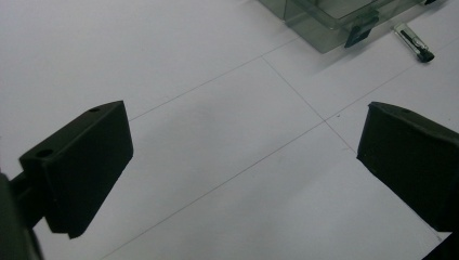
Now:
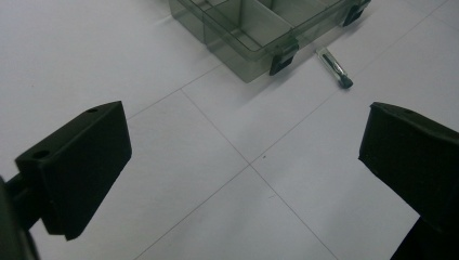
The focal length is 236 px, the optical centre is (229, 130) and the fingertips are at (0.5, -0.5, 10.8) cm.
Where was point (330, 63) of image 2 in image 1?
[408, 38]
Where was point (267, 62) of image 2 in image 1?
[346, 33]
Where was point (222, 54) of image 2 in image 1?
[300, 29]
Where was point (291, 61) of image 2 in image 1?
[368, 35]
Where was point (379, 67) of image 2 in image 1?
out of view
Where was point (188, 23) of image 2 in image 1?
[269, 1]
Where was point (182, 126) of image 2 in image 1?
[263, 85]
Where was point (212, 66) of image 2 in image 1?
[290, 39]
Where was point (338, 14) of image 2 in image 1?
out of view
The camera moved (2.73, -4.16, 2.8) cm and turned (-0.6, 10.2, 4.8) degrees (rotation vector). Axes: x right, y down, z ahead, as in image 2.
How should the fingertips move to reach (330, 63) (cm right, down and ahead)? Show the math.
Match in image 1: (408, 38)
Lens distortion: small
Without the rotation = (408, 38) rotated by (0.6, -10.2, -4.8) degrees = (343, 33)
Parallax in y = 33 - 63 = -30 px
Pixels from centre = 33 - 130 = -97 px
Depth = (focal length * move down - pixels from centre * move ahead) / parallax = (236 * (-4.16) - (-97) * 2.8) / (-30) = (-981.76 - (-271.6)) / (-30) = -710.16 / (-30) = 23.7 cm
Right of the camera = (x - centre x) * depth / focal length = (330 - 229) * 23.7 / 236 = 10.1 cm
Down from the camera = (y - centre y) * depth / focal length = (63 - 130) * 23.7 / 236 = -6.7 cm
Offset = (right, down, depth) - fingertips = (10.1, -6.7, 23.7) - (0.5, -0.5, 10.8) = (9.6, -6.2, 12.9) cm
Between the fingers? no
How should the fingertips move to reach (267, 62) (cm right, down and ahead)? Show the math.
Match in image 1: (346, 33)
Lens distortion: small
Without the rotation = (346, 33) rotated by (0.6, -10.2, -4.8) degrees = (290, 29)
Parallax in y = 29 - 62 = -33 px
Pixels from centre = 29 - 130 = -101 px
Depth = (focal length * move down - pixels from centre * move ahead) / parallax = (236 * (-4.16) - (-101) * 2.8) / (-33) = (-981.76 - (-282.8)) / (-33) = -698.96 / (-33) = 21.2 cm
Right of the camera = (x - centre x) * depth / focal length = (267 - 229) * 21.2 / 236 = 3.4 cm
Down from the camera = (y - centre y) * depth / focal length = (62 - 130) * 21.2 / 236 = -6.1 cm
Offset = (right, down, depth) - fingertips = (3.4, -6.1, 21.2) - (0.5, -0.5, 10.8) = (2.9, -5.6, 10.4) cm
Between the fingers? no
